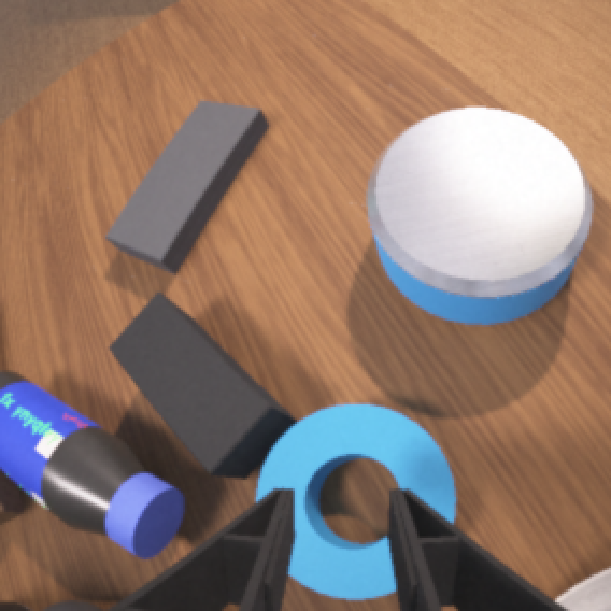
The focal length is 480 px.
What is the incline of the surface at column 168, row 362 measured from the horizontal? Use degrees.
0
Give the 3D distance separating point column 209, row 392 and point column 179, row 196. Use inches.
4
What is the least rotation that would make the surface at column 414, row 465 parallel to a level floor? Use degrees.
0
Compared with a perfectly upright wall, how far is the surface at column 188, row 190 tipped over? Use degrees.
89
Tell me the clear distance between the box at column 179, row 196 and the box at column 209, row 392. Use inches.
1
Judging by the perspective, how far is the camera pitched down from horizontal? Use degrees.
62
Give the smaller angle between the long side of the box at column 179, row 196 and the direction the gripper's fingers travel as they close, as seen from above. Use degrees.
65
